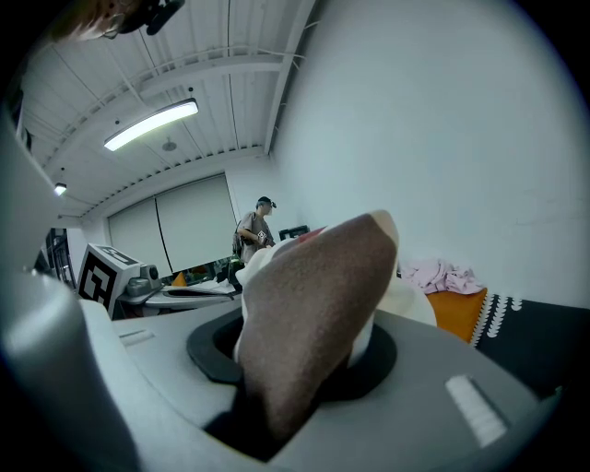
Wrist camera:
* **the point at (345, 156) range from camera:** 0.96 m
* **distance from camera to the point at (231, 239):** 2.83 m
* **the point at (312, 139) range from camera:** 1.30 m
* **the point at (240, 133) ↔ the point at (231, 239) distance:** 2.11 m
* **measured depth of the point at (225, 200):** 2.78 m
